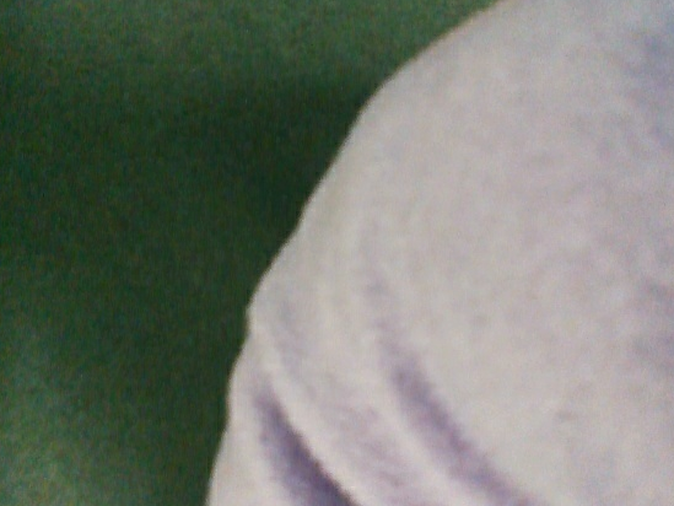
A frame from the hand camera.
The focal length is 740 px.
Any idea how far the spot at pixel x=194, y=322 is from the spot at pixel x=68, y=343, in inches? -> approx. 1.0 inches
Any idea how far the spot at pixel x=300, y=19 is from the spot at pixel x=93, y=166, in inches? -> approx. 2.1 inches
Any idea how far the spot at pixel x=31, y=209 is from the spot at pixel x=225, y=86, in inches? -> approx. 1.9 inches
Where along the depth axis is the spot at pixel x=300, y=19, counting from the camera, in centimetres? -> approx. 15.4 centimetres
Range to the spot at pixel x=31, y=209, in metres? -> approx. 0.158 metres
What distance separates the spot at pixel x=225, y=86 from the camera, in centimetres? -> approx. 15.6 centimetres
